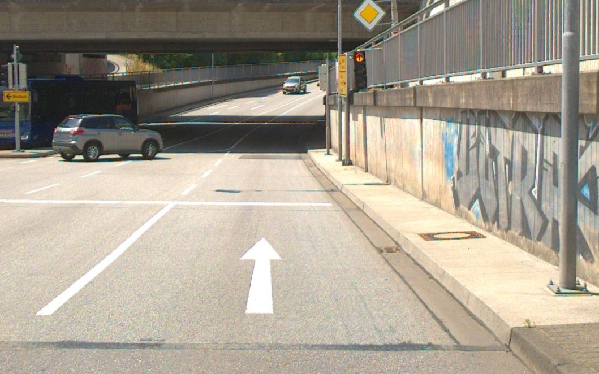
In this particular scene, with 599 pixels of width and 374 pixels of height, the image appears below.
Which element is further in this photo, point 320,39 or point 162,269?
point 320,39

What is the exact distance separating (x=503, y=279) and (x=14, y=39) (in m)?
36.7

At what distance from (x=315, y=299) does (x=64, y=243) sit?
15.3 feet

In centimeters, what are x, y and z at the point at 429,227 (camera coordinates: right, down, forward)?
(172, 51, 1216)

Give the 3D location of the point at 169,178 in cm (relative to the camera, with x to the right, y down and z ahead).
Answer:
(-347, -21, 2437)

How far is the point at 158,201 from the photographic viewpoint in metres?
17.6

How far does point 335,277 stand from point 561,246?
2.22 meters

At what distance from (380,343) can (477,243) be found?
4150mm

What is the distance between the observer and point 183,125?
6053 centimetres

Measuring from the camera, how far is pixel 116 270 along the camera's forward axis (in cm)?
939

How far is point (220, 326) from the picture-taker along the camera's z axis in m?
7.10

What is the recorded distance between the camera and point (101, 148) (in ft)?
107

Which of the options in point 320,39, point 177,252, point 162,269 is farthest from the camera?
point 320,39

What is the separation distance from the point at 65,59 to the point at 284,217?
5243 cm

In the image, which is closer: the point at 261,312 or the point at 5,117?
the point at 261,312

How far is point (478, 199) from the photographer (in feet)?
40.0

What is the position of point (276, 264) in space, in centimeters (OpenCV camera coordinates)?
(-25, 81, 1002)

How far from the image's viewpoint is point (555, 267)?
8.74m

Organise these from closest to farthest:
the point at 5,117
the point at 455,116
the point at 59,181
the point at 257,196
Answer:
the point at 455,116, the point at 257,196, the point at 59,181, the point at 5,117

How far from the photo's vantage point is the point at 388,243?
38.9ft

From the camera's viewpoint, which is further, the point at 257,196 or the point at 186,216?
the point at 257,196

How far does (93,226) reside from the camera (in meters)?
13.4

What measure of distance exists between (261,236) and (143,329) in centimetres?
558
